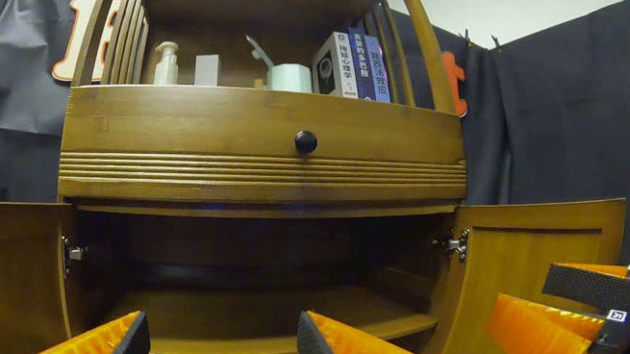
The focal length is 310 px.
<question>From the camera, how far is the bottle at pixel x=165, y=63?
[A] 503mm
[B] 205mm
[C] 321mm
[D] 786mm</question>
<answer>A</answer>
<question>Find the depth of the wooden shoe cabinet at pixel x=262, y=143.
[A] 109mm
[B] 185mm
[C] 65mm
[D] 313mm</question>
<answer>D</answer>
<question>Please report the distance between the lens and the white cup at pixel x=289, y=76.
[A] 715mm
[B] 495mm</question>
<answer>B</answer>
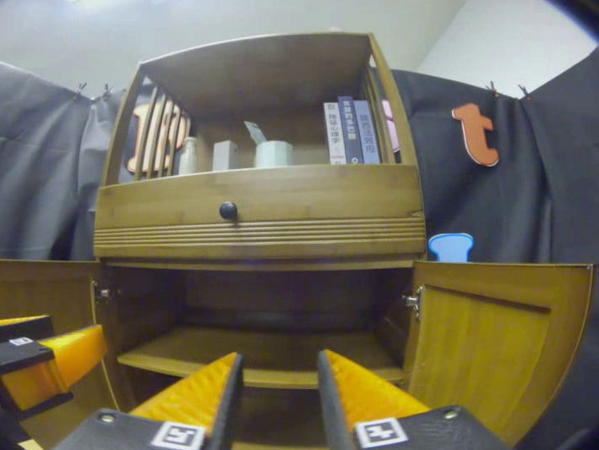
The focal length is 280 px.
<question>From the camera, how far is the spot at pixel x=291, y=123?
[A] 380mm
[B] 816mm</question>
<answer>B</answer>
<question>Find the depth of the spot at pixel x=385, y=260.
[A] 3078mm
[B] 358mm
[C] 734mm
[D] 1503mm</question>
<answer>B</answer>
<question>Please report the distance between the lens and the spot at pixel x=436, y=168.
[A] 850mm
[B] 460mm</question>
<answer>A</answer>
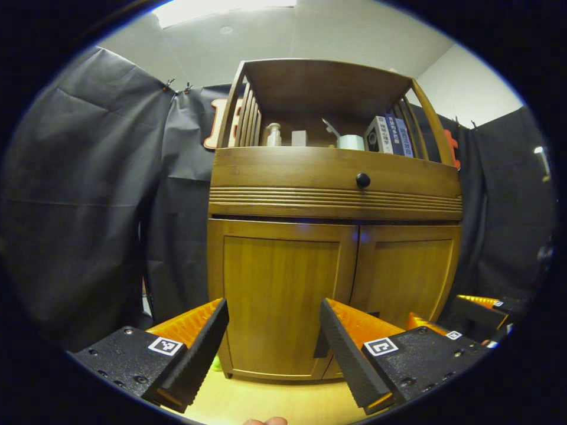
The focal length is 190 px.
<question>From the camera, how far is the cabinet at pixel x=335, y=236?
[A] 113mm
[B] 184mm
[C] 301mm</question>
<answer>C</answer>
<question>Find the depth of the spot at pixel x=273, y=74.
[A] 461mm
[B] 214mm</question>
<answer>A</answer>
<question>Please report the distance between the lens and the spot at pixel x=344, y=343.
[A] 76mm
[B] 19mm
[C] 38mm</question>
<answer>A</answer>
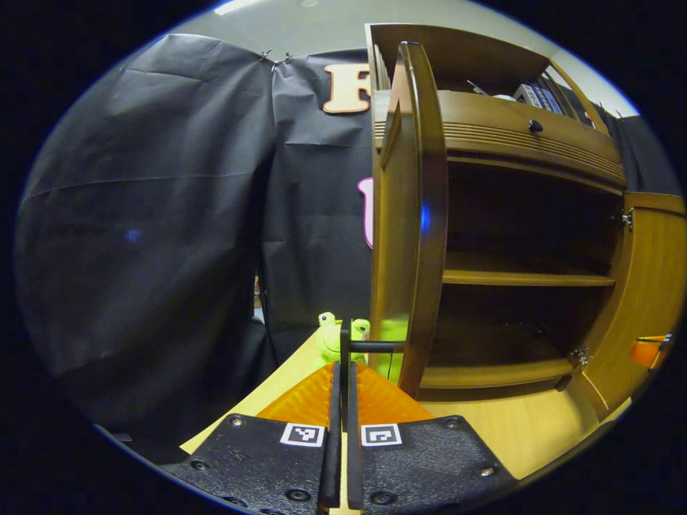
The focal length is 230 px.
<question>From the camera, how far is the spot at pixel x=332, y=210?
[A] 1110mm
[B] 700mm</question>
<answer>B</answer>
<question>Find the depth of the green frog plush at pixel x=330, y=335.
[A] 283mm
[B] 499mm</question>
<answer>B</answer>
<question>Please report the distance between the lens and the spot at pixel x=215, y=170.
[A] 452mm
[B] 807mm
[C] 2569mm
[D] 1440mm</question>
<answer>A</answer>
